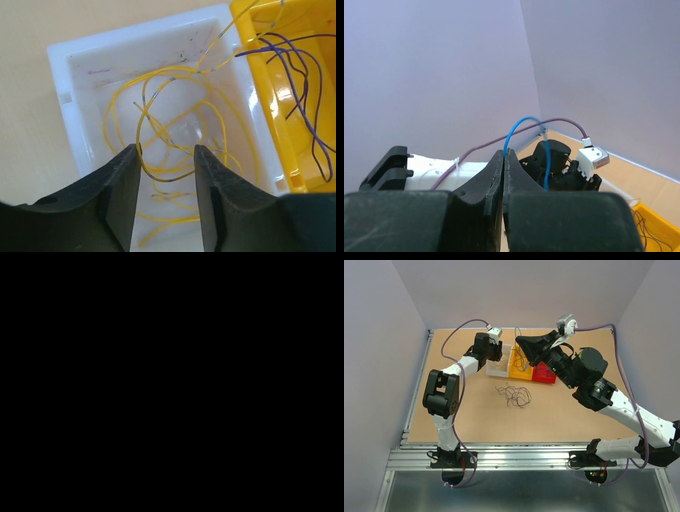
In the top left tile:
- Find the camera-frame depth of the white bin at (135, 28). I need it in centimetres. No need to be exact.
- About 17 cm
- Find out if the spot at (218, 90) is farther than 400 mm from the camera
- No
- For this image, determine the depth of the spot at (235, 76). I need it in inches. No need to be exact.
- About 7 in
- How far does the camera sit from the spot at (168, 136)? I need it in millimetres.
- About 235 mm
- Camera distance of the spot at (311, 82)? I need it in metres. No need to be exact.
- About 0.24 m
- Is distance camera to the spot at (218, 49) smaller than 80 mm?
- No
